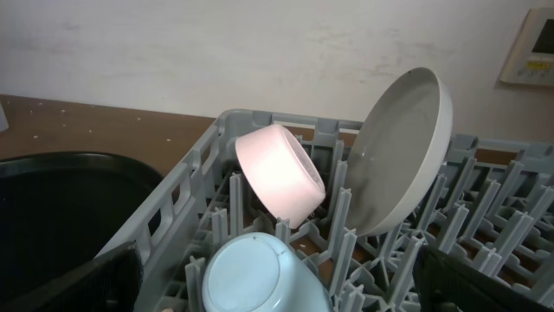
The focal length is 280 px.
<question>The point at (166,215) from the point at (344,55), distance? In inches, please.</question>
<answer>17.9in</answer>
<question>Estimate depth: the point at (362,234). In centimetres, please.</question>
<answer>26.3cm</answer>
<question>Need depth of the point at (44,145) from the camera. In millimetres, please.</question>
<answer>488mm</answer>
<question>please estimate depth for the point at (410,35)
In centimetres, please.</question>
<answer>51.8cm</answer>
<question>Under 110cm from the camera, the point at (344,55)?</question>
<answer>yes</answer>
